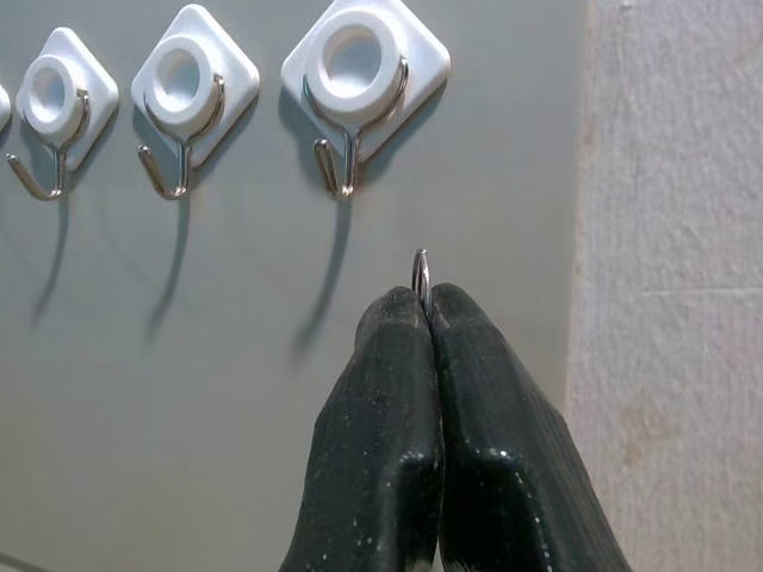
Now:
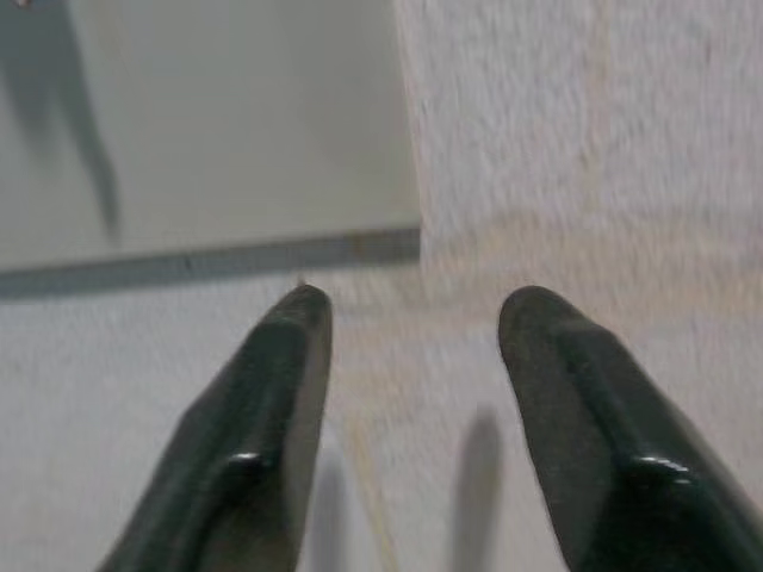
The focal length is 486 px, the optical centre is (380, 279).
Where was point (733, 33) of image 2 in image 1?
out of view
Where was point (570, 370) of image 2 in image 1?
on the gripper
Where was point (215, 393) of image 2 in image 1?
on the gripper
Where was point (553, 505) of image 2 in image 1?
on the gripper
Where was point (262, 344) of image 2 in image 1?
on the gripper
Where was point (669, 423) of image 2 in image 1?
on the gripper
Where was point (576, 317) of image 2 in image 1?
on the gripper
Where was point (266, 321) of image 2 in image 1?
on the gripper
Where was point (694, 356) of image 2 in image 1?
out of view
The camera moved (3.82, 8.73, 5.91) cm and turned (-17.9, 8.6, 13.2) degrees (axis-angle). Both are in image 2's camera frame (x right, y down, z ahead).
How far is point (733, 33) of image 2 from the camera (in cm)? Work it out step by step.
In image 1: out of view, so can't triangulate
Depth ≈ 9.6 cm
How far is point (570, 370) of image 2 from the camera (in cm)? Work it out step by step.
In image 1: it moves with the camera, so can't triangulate
Depth ≈ 6.9 cm
